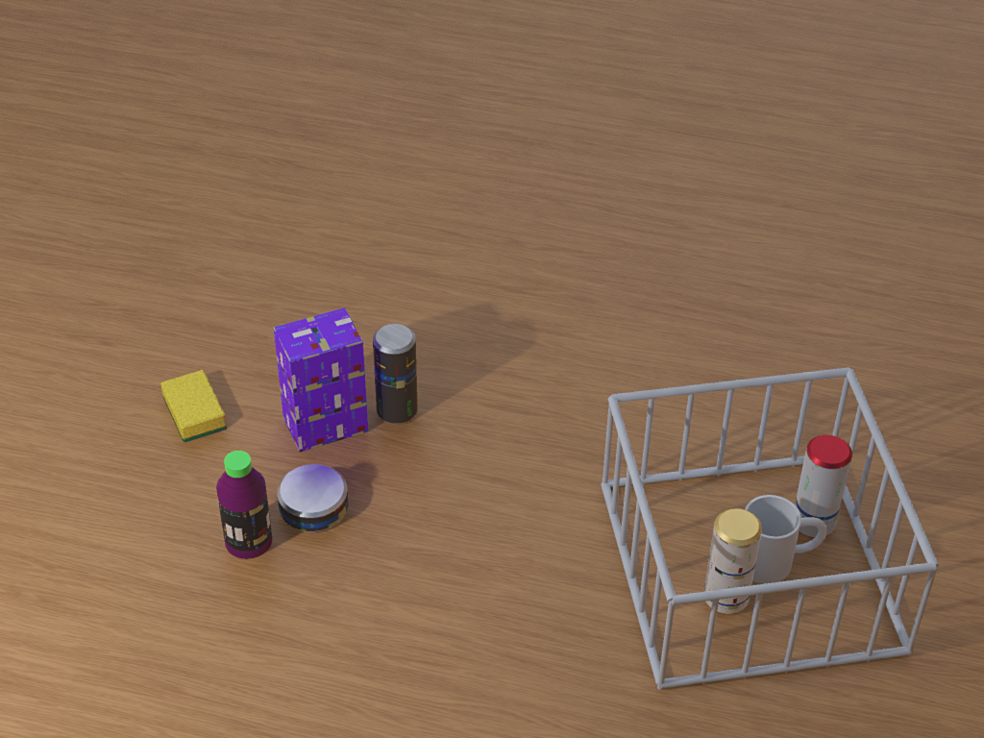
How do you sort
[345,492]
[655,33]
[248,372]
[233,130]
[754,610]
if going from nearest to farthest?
1. [754,610]
2. [345,492]
3. [248,372]
4. [233,130]
5. [655,33]

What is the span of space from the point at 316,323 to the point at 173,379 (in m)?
0.24

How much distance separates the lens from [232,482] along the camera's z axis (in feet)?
6.57

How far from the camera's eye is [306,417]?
7.094 ft

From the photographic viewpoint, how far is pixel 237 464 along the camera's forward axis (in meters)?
1.99

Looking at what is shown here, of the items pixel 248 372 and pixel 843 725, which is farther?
pixel 248 372

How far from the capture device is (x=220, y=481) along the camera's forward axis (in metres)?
2.02

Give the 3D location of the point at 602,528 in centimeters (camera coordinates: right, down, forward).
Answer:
(13.5, 19.3, 212.0)

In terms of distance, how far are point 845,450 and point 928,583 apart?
0.20 meters

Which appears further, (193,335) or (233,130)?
(233,130)

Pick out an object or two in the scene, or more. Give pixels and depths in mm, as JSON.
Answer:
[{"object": "sponge", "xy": [193, 405], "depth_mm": 2216}, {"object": "box", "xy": [322, 379], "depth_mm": 2128}]

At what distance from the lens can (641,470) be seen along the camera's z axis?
2.15 m

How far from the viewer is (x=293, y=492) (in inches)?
83.01

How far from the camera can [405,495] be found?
7.064 ft

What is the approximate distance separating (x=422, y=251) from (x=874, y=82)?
0.82 m

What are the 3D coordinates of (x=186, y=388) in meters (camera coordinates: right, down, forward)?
(-0.390, 0.025, 2.238)

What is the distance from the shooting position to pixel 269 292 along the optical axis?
94.86 inches

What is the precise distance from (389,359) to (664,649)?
51.0cm
